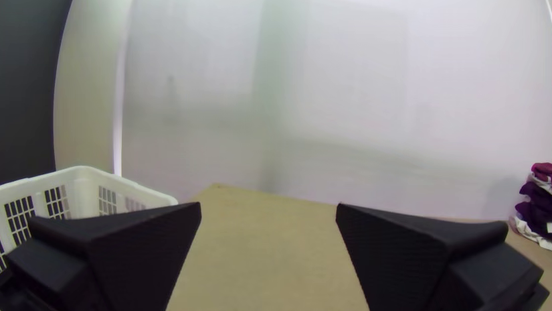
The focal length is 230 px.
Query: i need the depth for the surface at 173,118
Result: 65 cm
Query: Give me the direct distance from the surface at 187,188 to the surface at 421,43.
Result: 84 cm
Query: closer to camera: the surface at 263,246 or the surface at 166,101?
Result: The surface at 263,246
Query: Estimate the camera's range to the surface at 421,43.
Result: 51 cm
